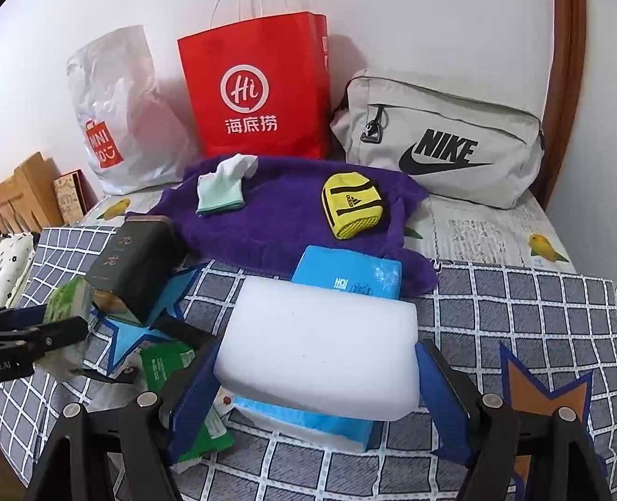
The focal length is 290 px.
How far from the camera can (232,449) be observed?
17.7cm

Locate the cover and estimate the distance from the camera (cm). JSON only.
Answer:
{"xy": [541, 391], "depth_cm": 17.5}

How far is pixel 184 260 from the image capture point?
0.342 metres

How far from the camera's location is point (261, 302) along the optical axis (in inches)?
4.68

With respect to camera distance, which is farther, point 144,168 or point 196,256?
point 144,168

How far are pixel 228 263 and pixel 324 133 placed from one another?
0.285 m

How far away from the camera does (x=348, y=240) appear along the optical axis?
338mm

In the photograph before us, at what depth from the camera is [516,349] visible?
21.2 centimetres

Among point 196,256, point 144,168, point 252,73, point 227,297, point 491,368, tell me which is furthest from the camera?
point 144,168

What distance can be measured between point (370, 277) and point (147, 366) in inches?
8.48

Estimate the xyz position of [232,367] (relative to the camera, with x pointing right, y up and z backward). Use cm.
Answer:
(-2.9, -4.3, -9.7)

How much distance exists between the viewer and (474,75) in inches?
16.33

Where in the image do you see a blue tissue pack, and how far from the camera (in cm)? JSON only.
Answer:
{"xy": [346, 275], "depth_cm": 22.6}

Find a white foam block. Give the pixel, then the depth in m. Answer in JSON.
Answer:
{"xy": [318, 345], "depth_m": 0.107}

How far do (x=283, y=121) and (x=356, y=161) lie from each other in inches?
5.28

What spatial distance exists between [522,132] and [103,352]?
0.652 metres

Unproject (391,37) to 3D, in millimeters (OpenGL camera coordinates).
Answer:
(146, 397, -405)

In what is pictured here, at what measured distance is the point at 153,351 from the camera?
0.772ft

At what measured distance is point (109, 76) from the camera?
0.325 meters

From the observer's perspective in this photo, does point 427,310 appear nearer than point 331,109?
Yes
